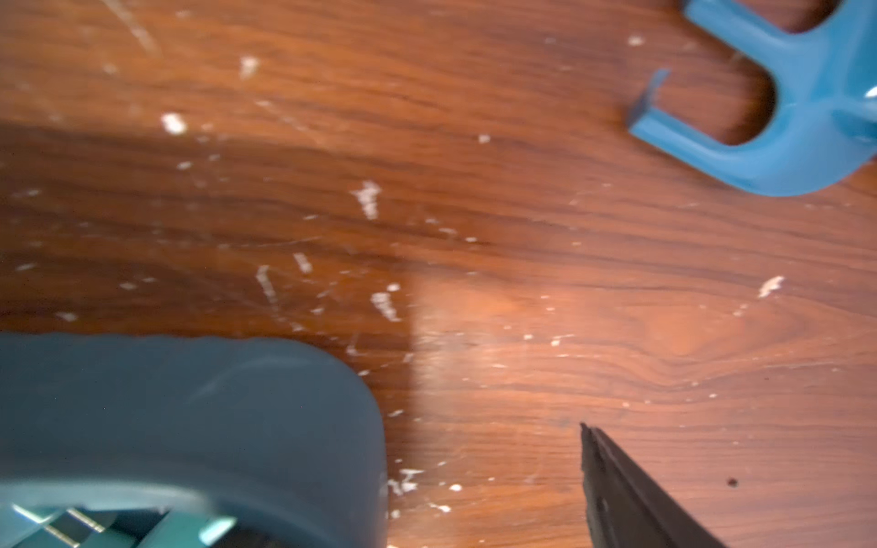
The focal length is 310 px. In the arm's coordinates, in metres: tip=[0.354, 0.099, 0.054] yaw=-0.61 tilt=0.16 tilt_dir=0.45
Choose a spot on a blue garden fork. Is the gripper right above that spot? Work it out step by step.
Blue garden fork: pixel (796, 170)
Spot straight below the gripper: (442, 371)
Error right in the picture ≈ 0.121 m
Error up in the picture ≈ 0.078 m
Picture right, in the arm's axes = (cos(yaw), sin(yaw)) = (cos(-0.61), sin(-0.61)) = (0.820, -0.573)
Picture up, in the arm's axes = (-sin(yaw), cos(yaw)) = (0.573, 0.820)
Move = error right × picture right + error up × picture up = 0.121 × (0.820, -0.573) + 0.078 × (0.573, 0.820) = (0.144, -0.005) m
New position = tip + move = (0.354, 0.099) + (0.144, -0.005) = (0.498, 0.094) m
Length of the move = √(0.144² + (-0.005)²) = 0.144 m
Lined up (within 0.02 m)? 0.144 ≥ 0.02, so no
